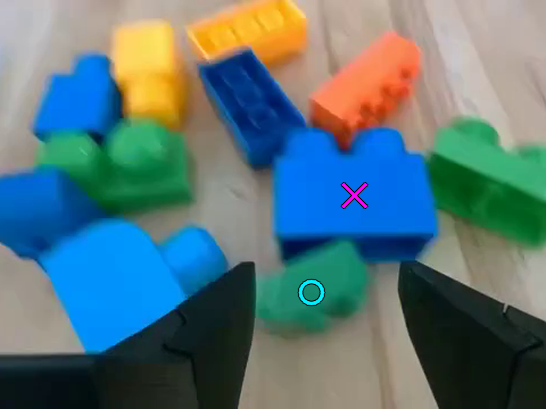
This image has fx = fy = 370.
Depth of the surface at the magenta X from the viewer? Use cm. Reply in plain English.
Close to 15.8 centimetres.

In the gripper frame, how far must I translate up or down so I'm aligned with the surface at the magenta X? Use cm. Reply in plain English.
It's 0.6 centimetres up.

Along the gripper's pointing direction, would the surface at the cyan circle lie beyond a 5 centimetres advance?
No.

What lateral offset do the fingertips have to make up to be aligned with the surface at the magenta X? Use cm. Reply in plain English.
1.7 centimetres right, roughly.

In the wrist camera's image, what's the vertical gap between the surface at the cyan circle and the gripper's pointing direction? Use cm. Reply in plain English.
A correction of 2.4 centimetres down.

